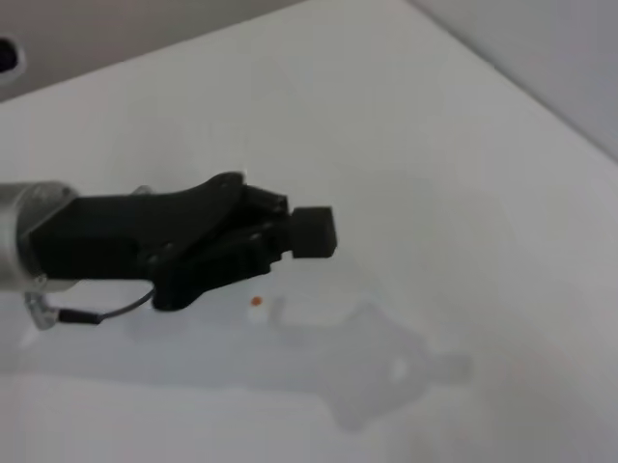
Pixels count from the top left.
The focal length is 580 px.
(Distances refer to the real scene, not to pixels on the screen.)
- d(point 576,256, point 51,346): 15 in
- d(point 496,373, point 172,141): 13 in
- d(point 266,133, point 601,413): 13 in
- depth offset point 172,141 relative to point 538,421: 7 in
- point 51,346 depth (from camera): 16 in
